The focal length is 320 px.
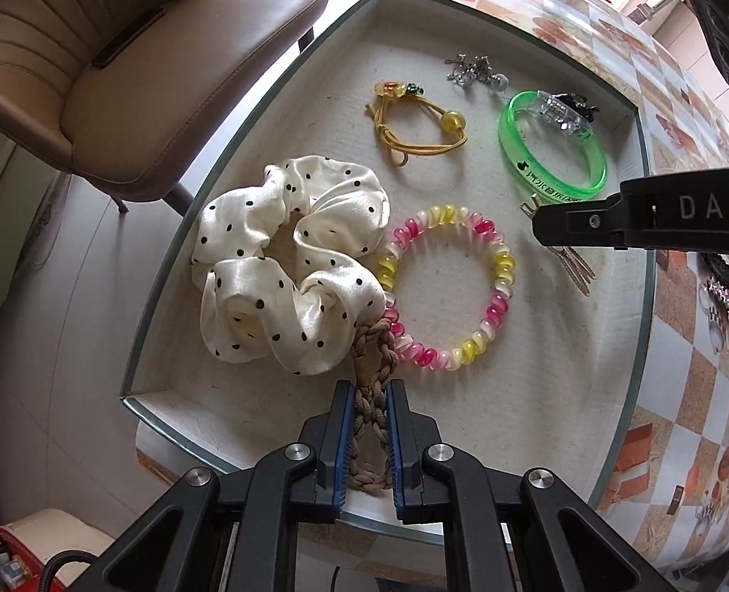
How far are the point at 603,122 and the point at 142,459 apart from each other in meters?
0.384

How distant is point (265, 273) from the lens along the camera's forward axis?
8.9 cm

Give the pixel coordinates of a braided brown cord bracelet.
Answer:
(372,368)

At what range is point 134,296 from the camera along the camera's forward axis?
0.705 m

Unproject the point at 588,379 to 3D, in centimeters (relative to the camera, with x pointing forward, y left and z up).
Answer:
(14.2, -12.3, -4.5)

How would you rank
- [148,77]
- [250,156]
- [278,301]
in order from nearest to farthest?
1. [278,301]
2. [250,156]
3. [148,77]

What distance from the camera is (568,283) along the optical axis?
0.491ft

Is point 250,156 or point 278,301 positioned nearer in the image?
point 278,301

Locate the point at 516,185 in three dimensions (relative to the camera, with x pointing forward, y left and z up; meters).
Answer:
(0.156, -0.083, 0.061)

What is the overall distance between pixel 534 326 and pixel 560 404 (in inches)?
1.77

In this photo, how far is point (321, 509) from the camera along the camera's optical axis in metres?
0.065

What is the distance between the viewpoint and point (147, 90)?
305mm

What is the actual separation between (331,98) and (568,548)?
213mm

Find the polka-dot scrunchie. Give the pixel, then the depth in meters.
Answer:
[290,284], 0.102 meters

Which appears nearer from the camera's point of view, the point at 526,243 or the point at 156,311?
the point at 156,311

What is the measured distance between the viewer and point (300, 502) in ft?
0.215

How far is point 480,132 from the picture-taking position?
161 millimetres

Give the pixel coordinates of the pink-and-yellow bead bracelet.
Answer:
(447, 287)

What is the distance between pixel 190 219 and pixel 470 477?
128 millimetres

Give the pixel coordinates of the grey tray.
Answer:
[636, 121]

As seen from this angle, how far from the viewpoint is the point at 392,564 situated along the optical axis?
123 millimetres
